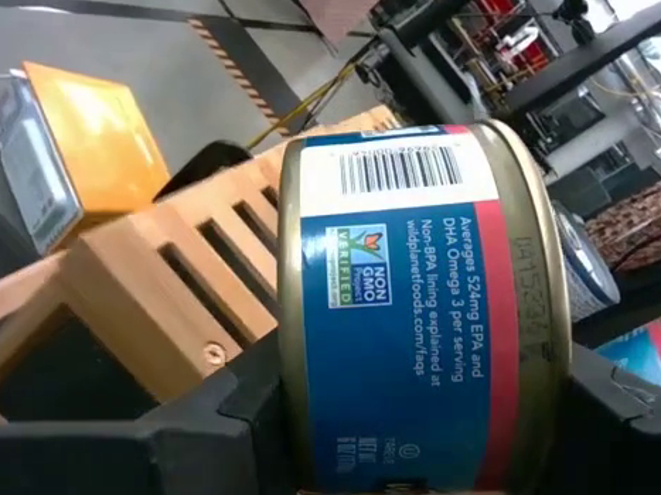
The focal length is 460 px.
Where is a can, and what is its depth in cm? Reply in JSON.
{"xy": [425, 323], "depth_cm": 7.0}
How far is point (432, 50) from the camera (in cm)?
104.5
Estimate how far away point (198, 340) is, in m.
0.16
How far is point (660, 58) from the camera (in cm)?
437.8
